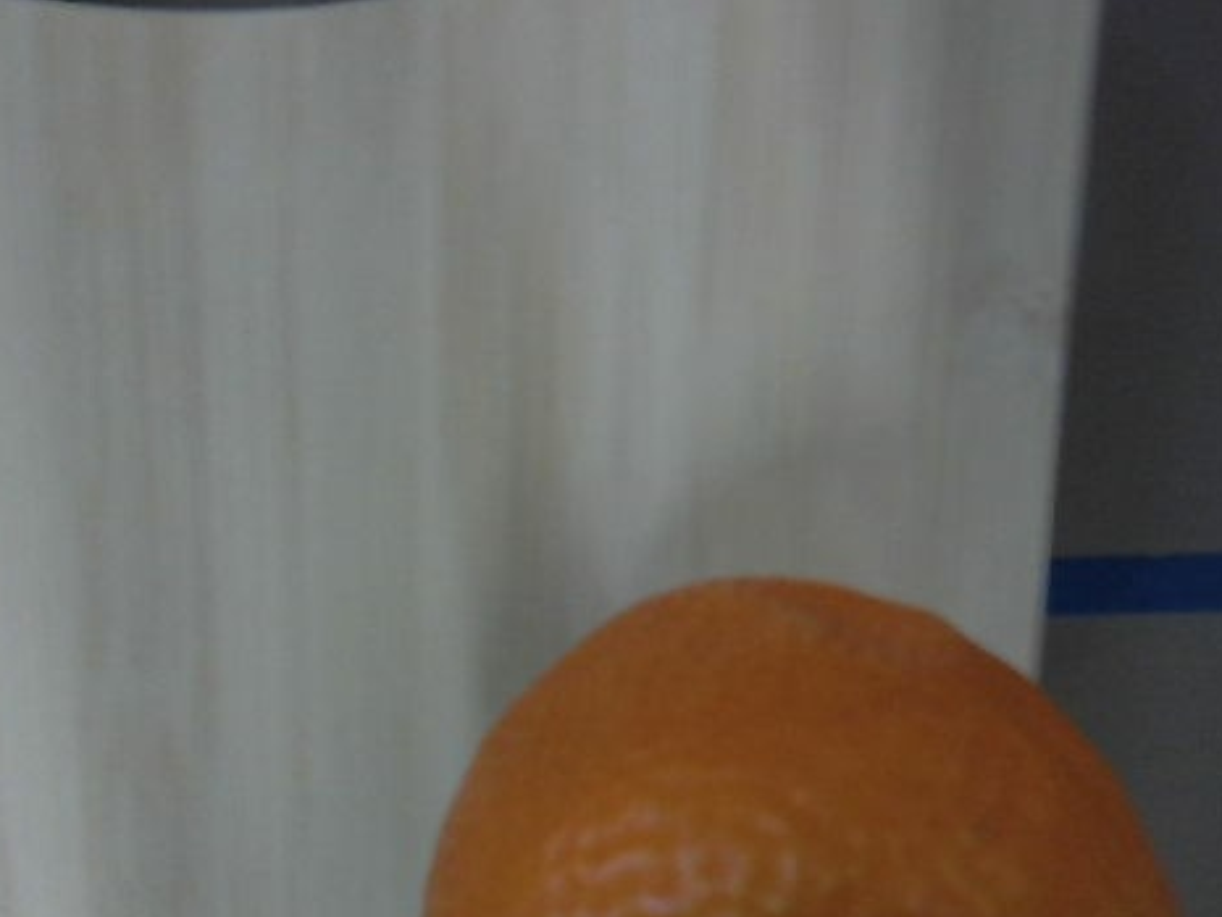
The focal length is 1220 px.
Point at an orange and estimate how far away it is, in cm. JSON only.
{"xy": [797, 897], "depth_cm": 9.4}
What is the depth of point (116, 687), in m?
0.20
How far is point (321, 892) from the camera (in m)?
0.21
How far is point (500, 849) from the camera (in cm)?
10.8
